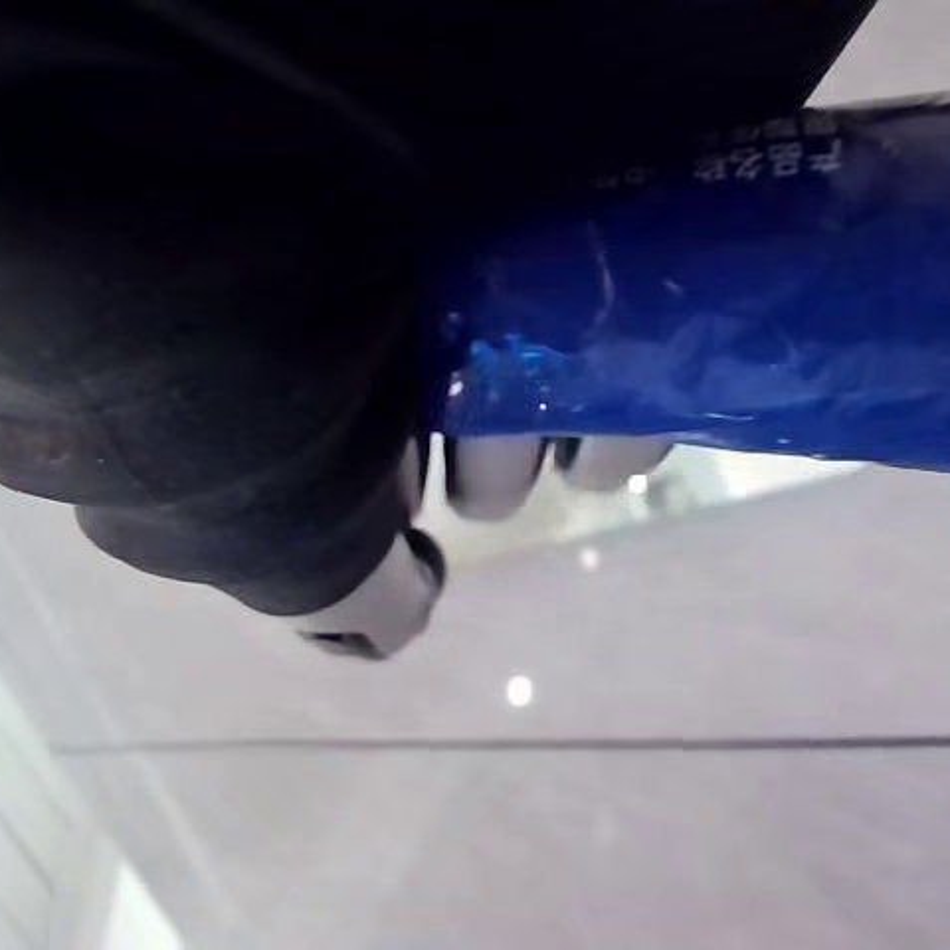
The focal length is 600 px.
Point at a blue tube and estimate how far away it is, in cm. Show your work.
Pixel: (828, 285)
Endpoints: (744, 127), (744, 448)
Span in the image = 448 - 127 = 321 px
Physical span: about 4.1 cm
Depth = focal length * physical span / span in the image = 600 * 4.1 / 321 = 7.7 cm
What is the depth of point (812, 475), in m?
0.403
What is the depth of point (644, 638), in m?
0.510
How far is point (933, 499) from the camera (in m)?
0.373
